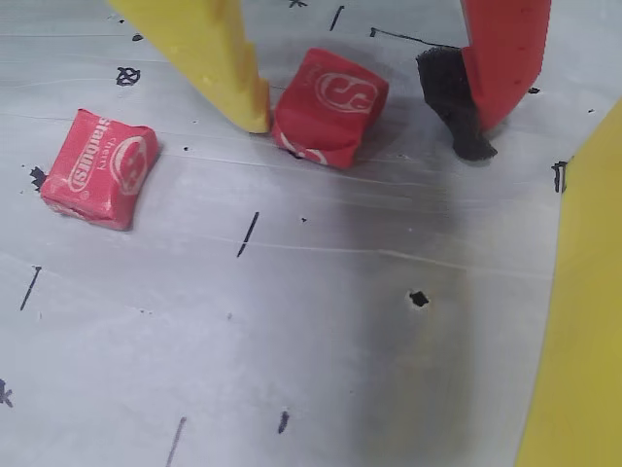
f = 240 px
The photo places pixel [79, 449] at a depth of 9.7 centimetres.
